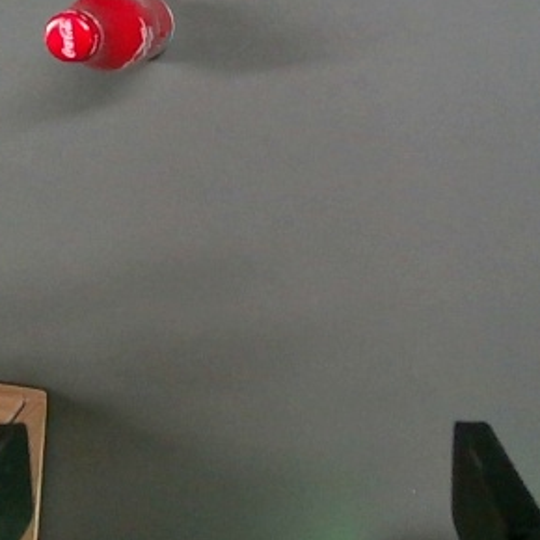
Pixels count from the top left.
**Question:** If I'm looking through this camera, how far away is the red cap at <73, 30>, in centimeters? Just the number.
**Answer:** 39.3

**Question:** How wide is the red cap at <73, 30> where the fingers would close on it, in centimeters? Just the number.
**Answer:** 2.9

